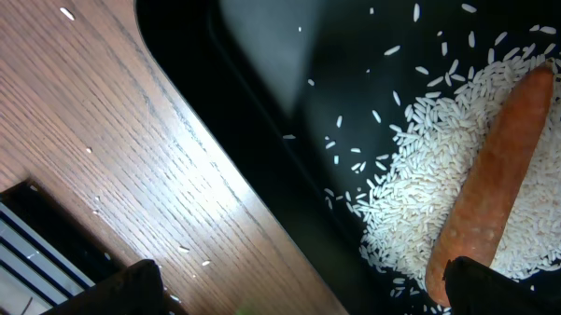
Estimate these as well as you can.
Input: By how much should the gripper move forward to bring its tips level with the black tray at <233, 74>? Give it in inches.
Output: 3.3 inches
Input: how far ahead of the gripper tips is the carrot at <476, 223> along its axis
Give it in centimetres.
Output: 4.9 centimetres
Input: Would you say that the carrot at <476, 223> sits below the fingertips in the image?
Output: no
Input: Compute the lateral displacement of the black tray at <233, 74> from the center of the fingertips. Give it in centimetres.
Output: left by 3.2 centimetres
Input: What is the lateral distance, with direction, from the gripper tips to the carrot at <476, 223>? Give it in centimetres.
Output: right by 8.6 centimetres
